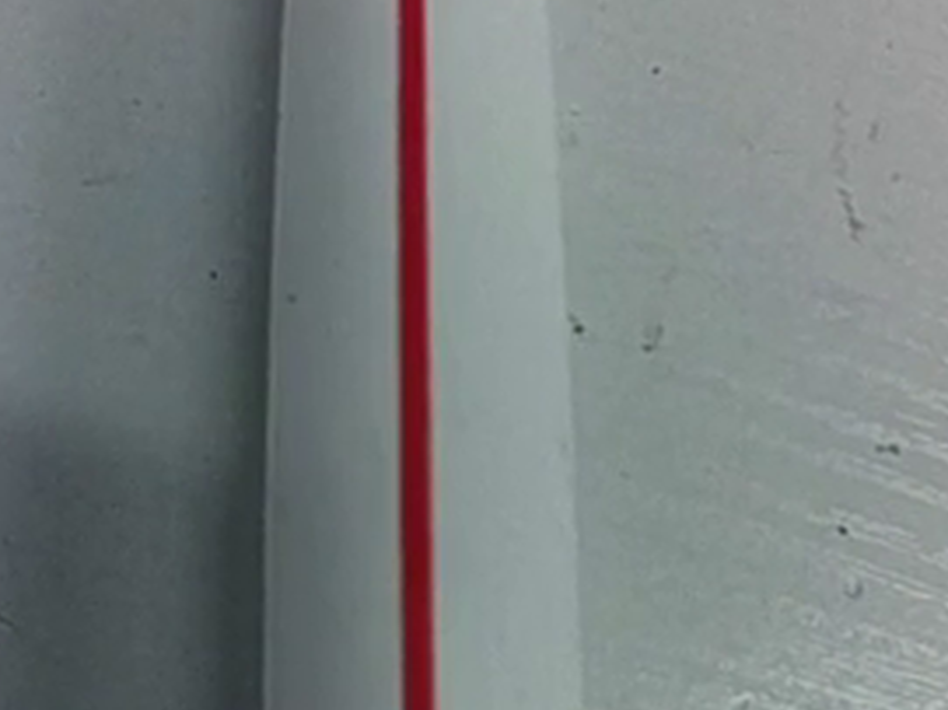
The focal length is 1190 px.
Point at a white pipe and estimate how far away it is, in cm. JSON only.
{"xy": [418, 578], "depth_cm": 9.3}
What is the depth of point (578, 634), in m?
0.105
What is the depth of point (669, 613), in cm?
10.7
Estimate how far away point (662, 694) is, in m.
0.105
